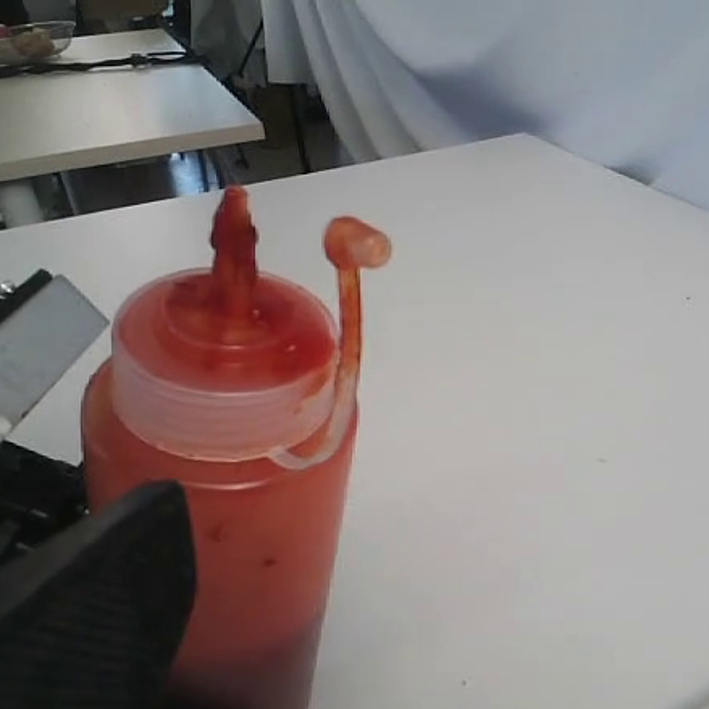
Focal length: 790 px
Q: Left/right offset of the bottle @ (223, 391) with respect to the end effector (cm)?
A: Looks like 5.5 cm left.
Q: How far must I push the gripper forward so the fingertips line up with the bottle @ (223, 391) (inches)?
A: Around 2.6 in forward.
